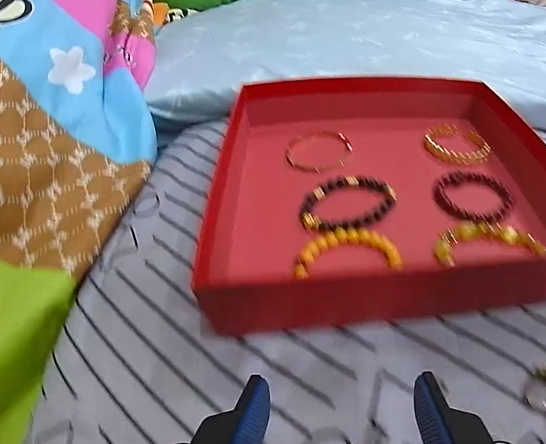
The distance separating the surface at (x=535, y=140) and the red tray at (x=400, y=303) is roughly 18.7 cm.
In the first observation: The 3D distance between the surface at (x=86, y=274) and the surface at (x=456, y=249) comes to 26.3 cm.
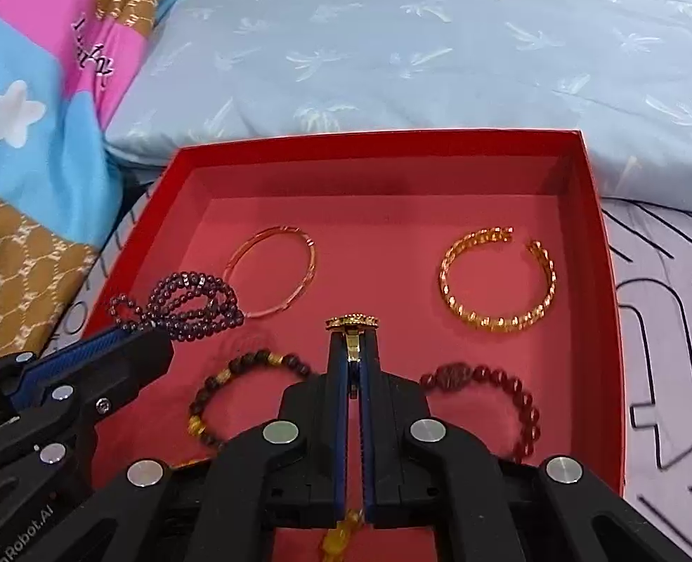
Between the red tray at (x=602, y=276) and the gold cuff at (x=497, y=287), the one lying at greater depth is the gold cuff.
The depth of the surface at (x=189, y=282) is 15.6 cm.
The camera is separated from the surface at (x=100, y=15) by 36.9 cm.
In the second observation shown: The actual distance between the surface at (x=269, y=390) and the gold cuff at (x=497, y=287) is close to 12.2 cm.
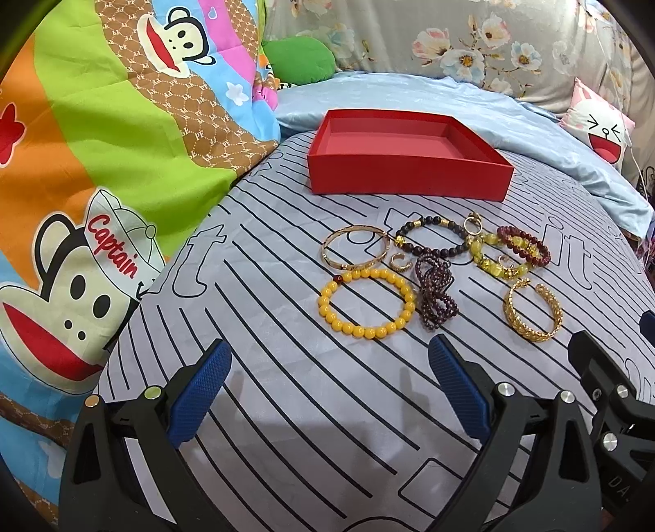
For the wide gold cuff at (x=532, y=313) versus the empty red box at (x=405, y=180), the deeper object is the empty red box.
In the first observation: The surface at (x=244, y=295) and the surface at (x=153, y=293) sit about 8.9 cm from each other.
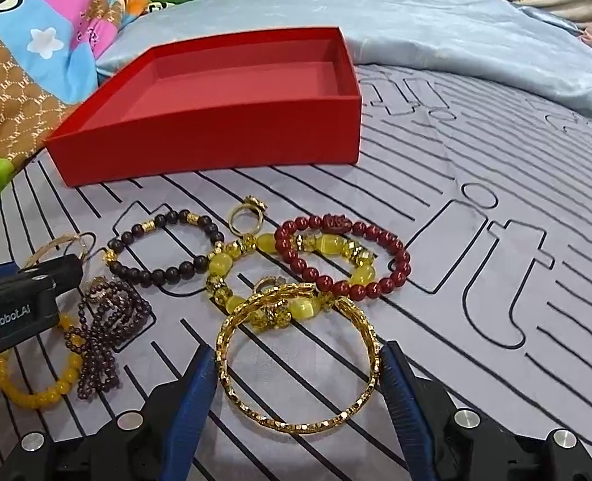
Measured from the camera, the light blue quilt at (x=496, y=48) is 39.0 cm away.
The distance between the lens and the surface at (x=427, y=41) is 36.8 cm.
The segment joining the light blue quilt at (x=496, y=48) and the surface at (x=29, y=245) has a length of 58.8 cm.
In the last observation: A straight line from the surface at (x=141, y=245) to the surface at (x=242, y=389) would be 11.1 cm long.
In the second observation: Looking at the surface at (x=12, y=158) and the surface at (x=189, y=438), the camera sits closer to the surface at (x=189, y=438).
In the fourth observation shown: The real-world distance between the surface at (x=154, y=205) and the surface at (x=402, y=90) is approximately 26.5 cm.
